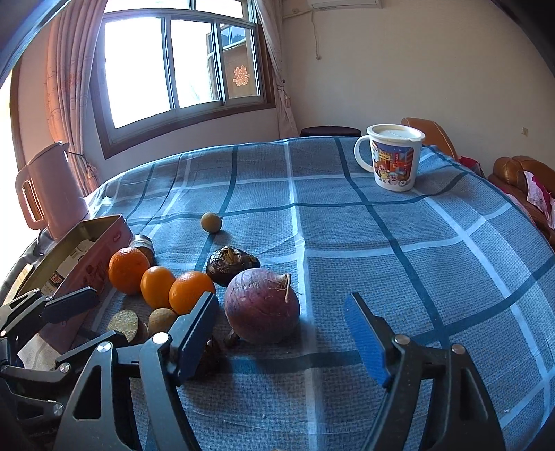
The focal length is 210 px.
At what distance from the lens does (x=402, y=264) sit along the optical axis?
0.182m

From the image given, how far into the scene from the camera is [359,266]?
18.9 cm

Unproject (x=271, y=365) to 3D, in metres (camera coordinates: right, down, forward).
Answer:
(-0.006, 0.083, 0.122)

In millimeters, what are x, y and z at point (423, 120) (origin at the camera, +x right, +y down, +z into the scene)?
(944, -778, 1001)

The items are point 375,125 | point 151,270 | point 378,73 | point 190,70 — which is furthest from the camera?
point 378,73

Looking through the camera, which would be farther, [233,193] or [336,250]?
[233,193]

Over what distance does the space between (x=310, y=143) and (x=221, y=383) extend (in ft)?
1.338

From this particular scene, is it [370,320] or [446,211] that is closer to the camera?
[370,320]

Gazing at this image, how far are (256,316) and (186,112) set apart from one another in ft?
5.485

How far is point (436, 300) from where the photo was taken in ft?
0.464

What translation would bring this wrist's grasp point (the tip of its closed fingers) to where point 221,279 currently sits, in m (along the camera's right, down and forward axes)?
(-0.047, -0.005, 0.034)

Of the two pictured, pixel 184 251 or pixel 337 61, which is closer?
pixel 184 251

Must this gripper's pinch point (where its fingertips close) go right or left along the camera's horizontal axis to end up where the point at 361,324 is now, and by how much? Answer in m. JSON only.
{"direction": "right", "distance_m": 0.037}

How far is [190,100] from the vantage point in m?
1.315

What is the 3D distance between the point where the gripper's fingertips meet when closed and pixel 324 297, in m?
0.048

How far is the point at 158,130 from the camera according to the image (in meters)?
1.094

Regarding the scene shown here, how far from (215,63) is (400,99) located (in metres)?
1.824

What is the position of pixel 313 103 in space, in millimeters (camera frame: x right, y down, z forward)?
(390, -1577, 2108)

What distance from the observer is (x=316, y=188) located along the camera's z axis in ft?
1.092

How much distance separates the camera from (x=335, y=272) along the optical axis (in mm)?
184

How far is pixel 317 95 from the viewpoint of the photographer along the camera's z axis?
201.7 cm

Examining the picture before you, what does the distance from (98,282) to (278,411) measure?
23.6 cm

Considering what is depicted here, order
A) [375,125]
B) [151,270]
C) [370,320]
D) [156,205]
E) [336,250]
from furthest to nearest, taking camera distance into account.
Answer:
[156,205] > [375,125] > [336,250] > [151,270] > [370,320]

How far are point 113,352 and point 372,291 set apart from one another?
0.182m

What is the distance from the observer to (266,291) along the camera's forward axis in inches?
4.65

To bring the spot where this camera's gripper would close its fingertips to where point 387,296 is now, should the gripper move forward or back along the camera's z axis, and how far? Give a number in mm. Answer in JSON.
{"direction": "forward", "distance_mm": 28}

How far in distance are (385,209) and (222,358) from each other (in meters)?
0.264
